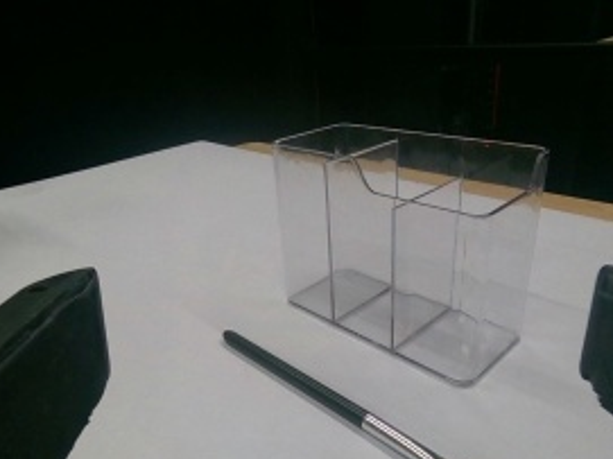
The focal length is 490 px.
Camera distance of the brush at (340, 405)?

21.8 cm

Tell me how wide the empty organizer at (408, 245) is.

13.3 cm

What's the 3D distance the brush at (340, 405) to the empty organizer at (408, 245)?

7.8 cm

